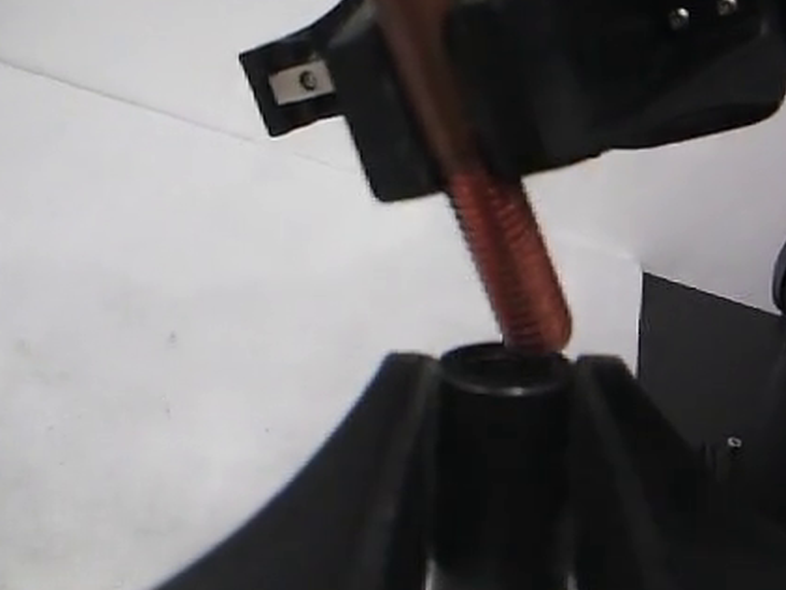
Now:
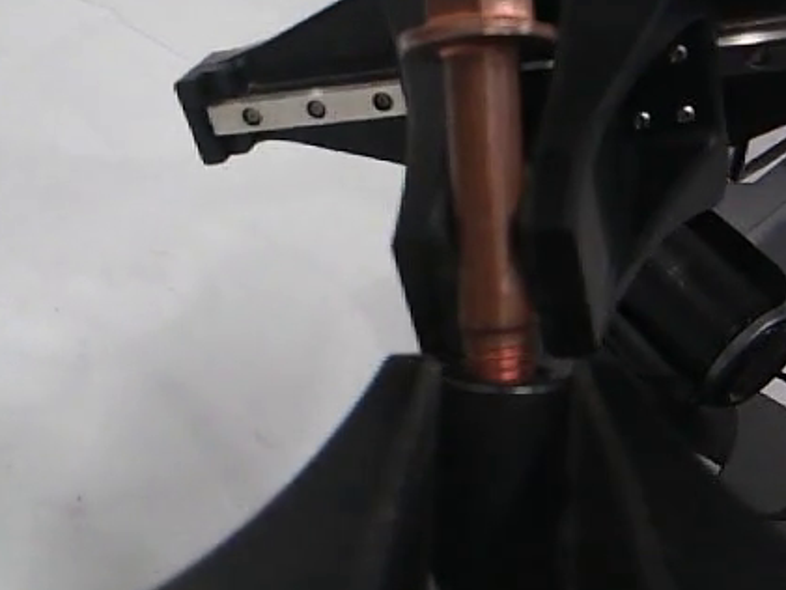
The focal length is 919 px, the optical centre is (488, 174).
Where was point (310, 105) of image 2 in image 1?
moved
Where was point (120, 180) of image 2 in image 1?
[303, 298]
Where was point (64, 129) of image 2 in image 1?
[248, 262]
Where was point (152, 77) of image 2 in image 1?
[319, 197]
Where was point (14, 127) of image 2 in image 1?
[205, 270]
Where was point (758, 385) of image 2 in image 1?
out of view
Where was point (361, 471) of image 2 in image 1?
on the gripper
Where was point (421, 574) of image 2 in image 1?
on the gripper
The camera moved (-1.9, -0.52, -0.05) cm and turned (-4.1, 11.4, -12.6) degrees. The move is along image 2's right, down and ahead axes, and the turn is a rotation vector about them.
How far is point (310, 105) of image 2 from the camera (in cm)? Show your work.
Match in image 1: it moved, so can't triangulate
Estimated depth ≈ 19.6 cm
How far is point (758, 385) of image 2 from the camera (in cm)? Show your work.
Match in image 1: out of view, so can't triangulate
Estimated depth ≈ 47.4 cm
